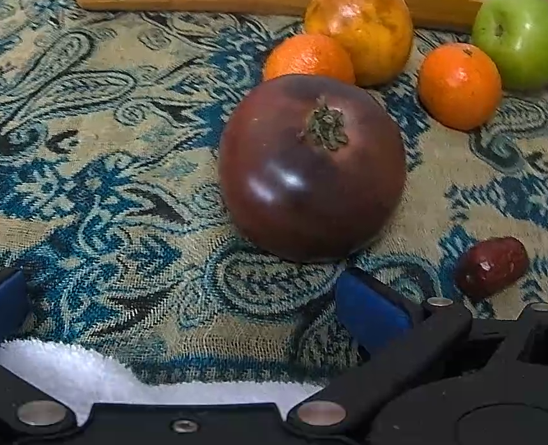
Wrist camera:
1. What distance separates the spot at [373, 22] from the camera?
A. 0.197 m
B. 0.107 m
A
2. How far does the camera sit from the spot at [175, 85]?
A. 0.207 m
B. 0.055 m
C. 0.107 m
A
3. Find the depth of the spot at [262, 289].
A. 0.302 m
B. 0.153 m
B
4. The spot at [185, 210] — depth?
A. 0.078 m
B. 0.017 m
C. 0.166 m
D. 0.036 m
C
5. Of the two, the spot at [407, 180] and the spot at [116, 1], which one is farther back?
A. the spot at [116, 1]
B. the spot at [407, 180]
A
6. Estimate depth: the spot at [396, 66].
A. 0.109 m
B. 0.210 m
B
